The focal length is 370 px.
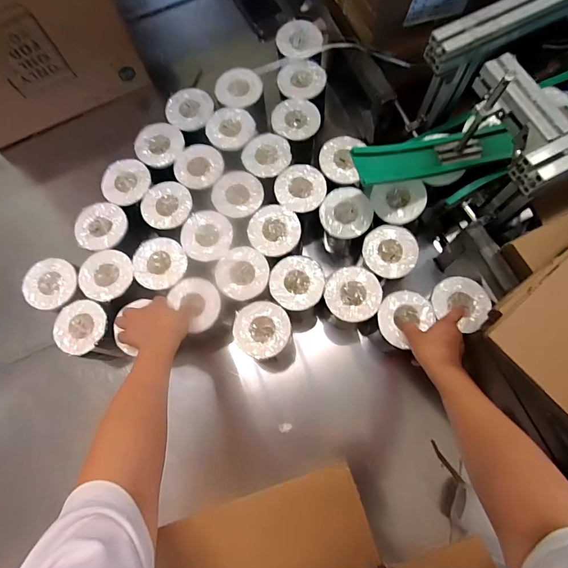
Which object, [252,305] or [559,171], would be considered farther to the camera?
[252,305]

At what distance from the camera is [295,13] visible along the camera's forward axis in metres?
0.88

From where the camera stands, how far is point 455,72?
568 mm

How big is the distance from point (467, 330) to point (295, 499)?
1.277ft

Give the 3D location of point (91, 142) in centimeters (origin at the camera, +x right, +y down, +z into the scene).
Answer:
(-46.7, -34.4, 90.7)

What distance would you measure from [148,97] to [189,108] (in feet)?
0.76

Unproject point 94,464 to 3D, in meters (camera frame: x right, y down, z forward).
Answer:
(-0.166, 0.158, 0.326)

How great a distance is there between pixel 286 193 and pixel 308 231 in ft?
0.38

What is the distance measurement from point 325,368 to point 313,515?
610 mm

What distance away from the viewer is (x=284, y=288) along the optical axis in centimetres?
63.1

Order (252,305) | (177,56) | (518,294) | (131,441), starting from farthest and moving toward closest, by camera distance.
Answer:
(177,56) > (252,305) > (518,294) > (131,441)

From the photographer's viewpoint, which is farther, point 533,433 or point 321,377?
point 321,377

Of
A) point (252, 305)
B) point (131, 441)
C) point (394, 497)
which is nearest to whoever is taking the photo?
point (131, 441)

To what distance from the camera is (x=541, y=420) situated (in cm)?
63.0

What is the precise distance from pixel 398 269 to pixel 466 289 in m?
0.12

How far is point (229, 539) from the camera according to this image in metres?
0.35

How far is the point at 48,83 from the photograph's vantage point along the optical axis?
77.4cm

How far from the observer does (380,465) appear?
918mm

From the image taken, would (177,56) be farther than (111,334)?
Yes

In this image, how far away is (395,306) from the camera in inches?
24.12

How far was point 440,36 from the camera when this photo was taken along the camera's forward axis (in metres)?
0.52

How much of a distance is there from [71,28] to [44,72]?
0.10m

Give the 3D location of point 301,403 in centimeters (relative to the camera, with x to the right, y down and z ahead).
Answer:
(4.2, 29.6, 92.6)
